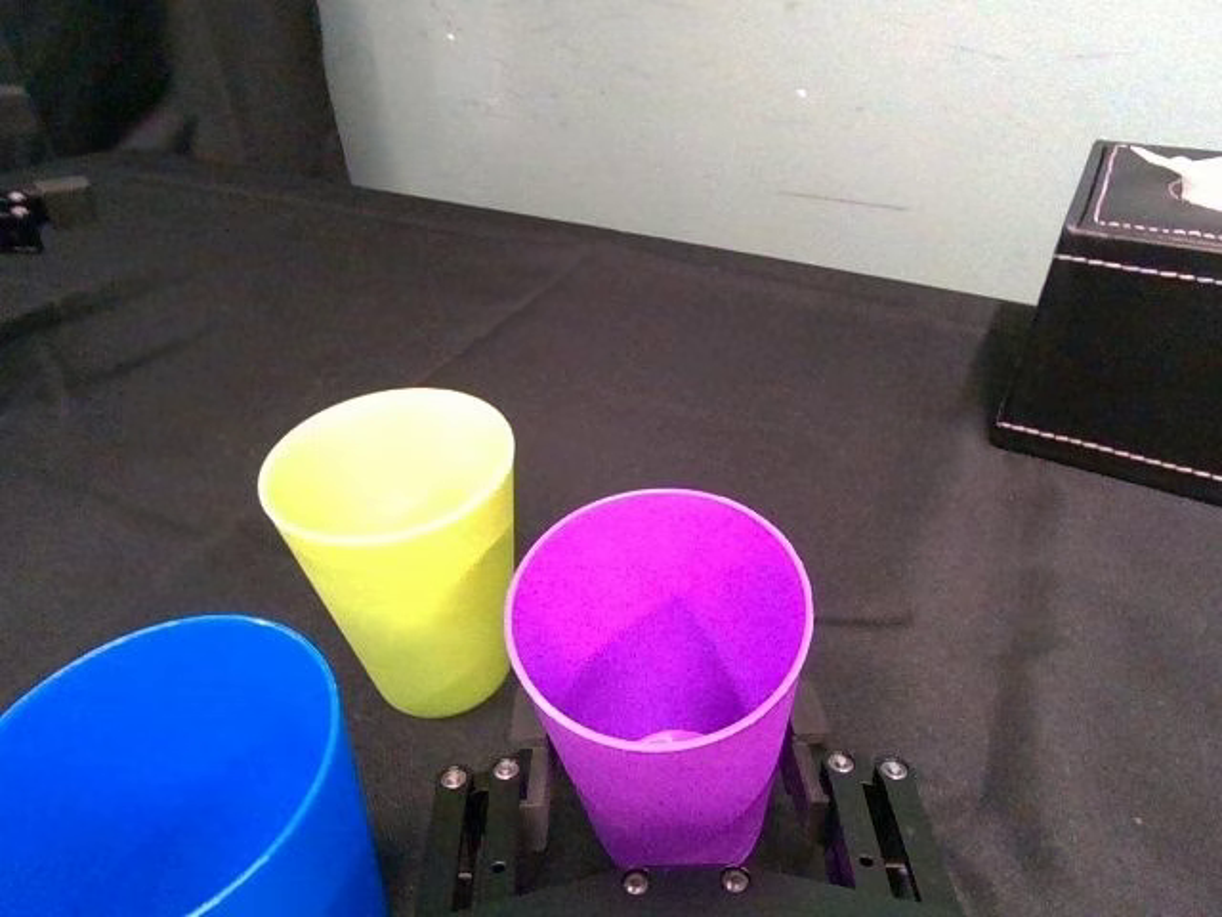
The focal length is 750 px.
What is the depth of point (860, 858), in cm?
13.9
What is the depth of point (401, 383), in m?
0.379
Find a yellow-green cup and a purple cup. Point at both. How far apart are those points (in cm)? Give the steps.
Yellow-green cup: pixel (394, 543), depth ≈ 16.8 cm
Purple cup: pixel (659, 658), depth ≈ 18.4 cm
Gap in the image plane ≈ 6.7 cm
Depth gap = 18.4 - 16.8 = 1.6 cm
Straight-line distance = sqrt(gap in the image plane^2 + depth gap^2) = sqrt(6.7^2 + 1.6^2) = 6.9 cm
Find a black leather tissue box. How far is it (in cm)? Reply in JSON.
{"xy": [1127, 314], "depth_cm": 26.7}
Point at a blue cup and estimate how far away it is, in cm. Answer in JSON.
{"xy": [182, 774], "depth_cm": 16.8}
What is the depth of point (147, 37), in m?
0.750
